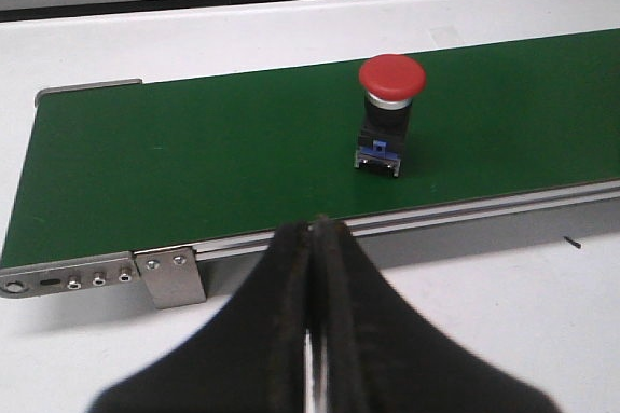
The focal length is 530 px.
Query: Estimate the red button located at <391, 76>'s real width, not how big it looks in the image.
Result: 37 mm
